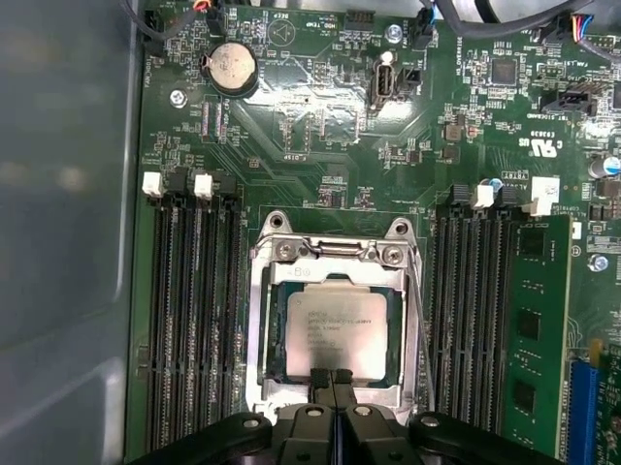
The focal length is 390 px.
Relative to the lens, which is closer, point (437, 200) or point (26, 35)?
point (26, 35)

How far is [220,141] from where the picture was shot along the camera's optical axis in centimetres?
17.0

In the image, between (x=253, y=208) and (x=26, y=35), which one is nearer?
(x=26, y=35)

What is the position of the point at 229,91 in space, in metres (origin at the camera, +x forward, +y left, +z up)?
(0.167, 0.034, 0.063)

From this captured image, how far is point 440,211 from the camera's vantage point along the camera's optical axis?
17.3cm

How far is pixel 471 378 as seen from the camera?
0.17 meters

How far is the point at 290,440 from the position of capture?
0.310 ft

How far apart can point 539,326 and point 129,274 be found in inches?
6.76

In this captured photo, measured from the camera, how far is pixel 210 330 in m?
0.17

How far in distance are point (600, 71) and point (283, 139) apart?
0.491 feet

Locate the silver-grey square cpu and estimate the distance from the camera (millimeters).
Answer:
[335,335], 164 millimeters

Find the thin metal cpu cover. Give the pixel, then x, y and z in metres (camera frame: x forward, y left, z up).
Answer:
(255, 328), at (0.169, 0.023, -0.040)

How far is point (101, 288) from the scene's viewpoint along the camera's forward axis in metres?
0.15

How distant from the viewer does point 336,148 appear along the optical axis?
0.565 ft

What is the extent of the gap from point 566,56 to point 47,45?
20.7cm

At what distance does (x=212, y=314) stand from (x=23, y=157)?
93mm

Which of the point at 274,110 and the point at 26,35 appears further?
the point at 274,110

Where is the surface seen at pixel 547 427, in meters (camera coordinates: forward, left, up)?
(0.146, -0.092, -0.074)

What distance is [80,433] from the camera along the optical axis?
0.14m
